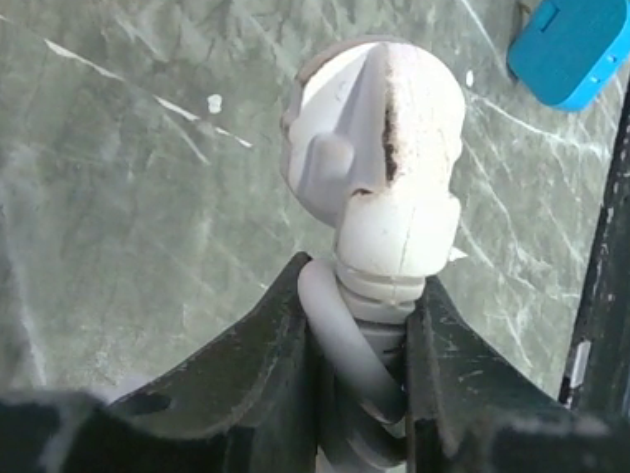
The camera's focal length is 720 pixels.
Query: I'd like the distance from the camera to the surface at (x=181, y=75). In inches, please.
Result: The camera is 10.5in from the surface at (x=181, y=75).
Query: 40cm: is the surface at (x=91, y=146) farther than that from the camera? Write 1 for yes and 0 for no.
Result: 0
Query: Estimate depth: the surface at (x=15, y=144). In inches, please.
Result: It's 9.3in away.
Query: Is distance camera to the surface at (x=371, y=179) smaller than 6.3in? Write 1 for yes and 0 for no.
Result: 1
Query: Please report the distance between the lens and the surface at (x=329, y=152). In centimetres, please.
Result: Maybe 11.2cm.
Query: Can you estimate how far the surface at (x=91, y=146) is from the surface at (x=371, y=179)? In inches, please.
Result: Approximately 6.5in.
